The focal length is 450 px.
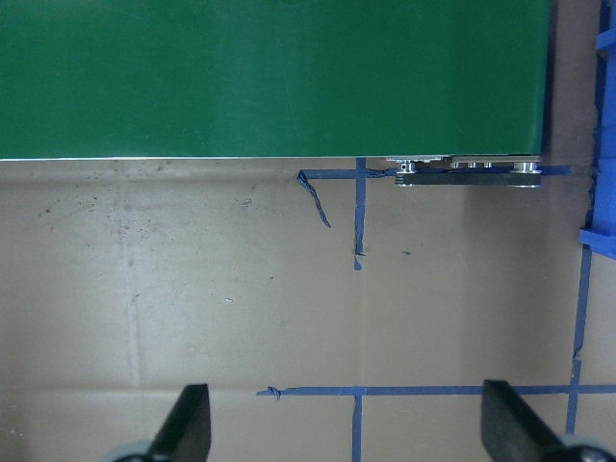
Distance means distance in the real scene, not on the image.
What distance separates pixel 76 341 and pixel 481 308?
1.456 ft

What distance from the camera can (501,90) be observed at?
0.38 metres

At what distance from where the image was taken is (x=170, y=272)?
0.48 m

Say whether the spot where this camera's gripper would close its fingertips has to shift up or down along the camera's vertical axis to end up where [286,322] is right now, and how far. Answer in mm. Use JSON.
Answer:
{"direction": "down", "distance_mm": 42}

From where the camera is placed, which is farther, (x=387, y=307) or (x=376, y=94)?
(x=387, y=307)

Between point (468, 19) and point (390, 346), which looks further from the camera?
point (390, 346)

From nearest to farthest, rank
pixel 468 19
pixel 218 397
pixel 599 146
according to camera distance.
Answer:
pixel 468 19
pixel 599 146
pixel 218 397

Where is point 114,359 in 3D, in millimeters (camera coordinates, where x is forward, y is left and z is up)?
(496, 217, -143)

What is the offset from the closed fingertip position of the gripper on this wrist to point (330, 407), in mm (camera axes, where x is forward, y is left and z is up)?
(340, -11, -140)

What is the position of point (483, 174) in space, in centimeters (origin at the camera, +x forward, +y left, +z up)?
(39.0, -15.1, 4.9)

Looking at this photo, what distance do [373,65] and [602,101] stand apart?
24.5 cm

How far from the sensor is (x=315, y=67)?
377 millimetres

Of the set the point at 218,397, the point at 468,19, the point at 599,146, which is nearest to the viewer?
the point at 468,19

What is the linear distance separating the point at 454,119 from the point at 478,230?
0.452 feet

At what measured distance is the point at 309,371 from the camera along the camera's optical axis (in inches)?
19.45

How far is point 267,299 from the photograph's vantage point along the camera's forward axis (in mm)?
482

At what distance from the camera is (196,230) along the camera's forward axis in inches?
18.57

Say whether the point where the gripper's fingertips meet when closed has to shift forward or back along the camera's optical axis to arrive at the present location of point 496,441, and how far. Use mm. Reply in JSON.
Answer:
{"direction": "back", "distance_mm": 27}

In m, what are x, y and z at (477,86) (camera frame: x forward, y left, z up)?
(0.377, -0.141, 0.122)

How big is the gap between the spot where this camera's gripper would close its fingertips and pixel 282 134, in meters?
0.27

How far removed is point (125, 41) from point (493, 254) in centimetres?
40.5

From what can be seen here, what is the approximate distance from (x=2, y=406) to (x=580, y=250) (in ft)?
2.17

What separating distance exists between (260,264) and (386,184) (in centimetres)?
15.6

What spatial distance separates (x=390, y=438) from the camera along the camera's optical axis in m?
0.51

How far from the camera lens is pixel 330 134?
383mm

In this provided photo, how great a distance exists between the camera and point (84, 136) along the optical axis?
1.274 ft

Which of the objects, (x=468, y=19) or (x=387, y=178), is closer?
(x=468, y=19)
